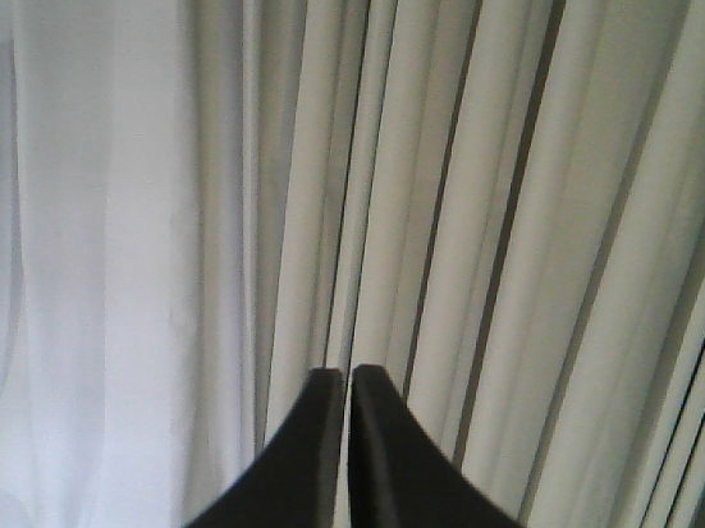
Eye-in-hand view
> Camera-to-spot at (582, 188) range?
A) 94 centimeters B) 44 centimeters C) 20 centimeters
A
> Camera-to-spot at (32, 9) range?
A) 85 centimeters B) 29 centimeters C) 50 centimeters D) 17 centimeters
A
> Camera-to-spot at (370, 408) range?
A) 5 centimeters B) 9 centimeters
B
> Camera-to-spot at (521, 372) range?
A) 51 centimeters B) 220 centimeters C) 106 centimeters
C
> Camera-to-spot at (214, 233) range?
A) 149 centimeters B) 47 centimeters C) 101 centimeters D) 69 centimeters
C
